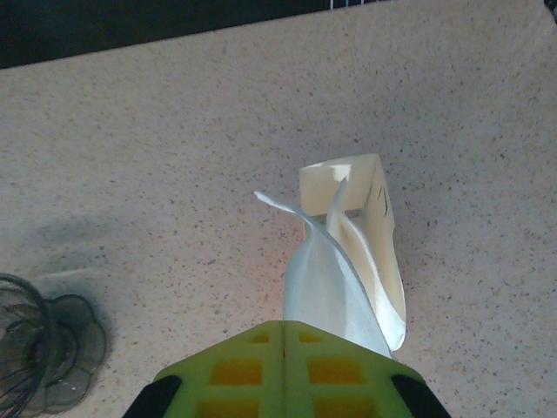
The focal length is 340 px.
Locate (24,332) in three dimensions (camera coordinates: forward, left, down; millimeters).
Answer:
(268, 203, 95)

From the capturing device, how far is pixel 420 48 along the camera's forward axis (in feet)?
1.224

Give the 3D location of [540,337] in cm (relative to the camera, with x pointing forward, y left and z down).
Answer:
(26.1, -20.2, 9.7)

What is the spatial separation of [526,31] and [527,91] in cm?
8.2

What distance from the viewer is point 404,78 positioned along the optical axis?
36.0 centimetres

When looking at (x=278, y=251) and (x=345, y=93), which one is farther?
(x=345, y=93)

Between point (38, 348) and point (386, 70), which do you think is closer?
point (38, 348)

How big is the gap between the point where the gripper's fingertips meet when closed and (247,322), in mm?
202

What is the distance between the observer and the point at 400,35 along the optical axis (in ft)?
1.253

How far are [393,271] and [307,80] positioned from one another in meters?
0.244

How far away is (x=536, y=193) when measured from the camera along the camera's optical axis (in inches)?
11.91

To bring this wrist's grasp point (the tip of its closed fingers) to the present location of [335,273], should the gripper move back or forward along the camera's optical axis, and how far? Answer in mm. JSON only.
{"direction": "forward", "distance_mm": 43}

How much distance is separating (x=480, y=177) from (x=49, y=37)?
49.1 centimetres

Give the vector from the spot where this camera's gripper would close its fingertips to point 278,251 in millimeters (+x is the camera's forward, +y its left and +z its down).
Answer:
(211, 2, 0)

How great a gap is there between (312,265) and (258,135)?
0.775 ft

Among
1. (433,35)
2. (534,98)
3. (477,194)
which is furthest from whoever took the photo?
(433,35)

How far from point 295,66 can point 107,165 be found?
0.229 m

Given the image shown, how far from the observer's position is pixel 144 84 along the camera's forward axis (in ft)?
1.276

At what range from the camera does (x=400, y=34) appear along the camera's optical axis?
383 mm

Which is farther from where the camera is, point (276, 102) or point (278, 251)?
point (276, 102)

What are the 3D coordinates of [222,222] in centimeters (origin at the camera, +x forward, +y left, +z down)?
(31.9, 5.4, 0.9)

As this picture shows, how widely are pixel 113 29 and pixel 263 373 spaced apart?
1.474 ft

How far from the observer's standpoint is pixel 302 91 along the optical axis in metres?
0.365

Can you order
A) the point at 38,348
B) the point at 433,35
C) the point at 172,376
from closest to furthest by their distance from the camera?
1. the point at 172,376
2. the point at 38,348
3. the point at 433,35

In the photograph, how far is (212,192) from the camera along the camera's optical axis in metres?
0.332

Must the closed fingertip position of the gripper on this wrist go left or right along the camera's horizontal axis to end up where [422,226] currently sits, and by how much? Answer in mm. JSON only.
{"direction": "right", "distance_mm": 125}

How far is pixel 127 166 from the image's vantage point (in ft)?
1.150
